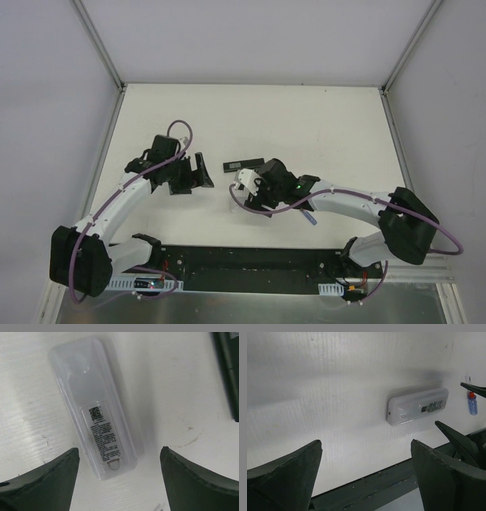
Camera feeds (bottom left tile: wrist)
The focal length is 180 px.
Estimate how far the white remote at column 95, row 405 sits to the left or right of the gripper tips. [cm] Something like 2.1 centimetres to the left.
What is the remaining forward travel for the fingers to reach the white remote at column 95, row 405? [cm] 3.3 centimetres along the approach axis.
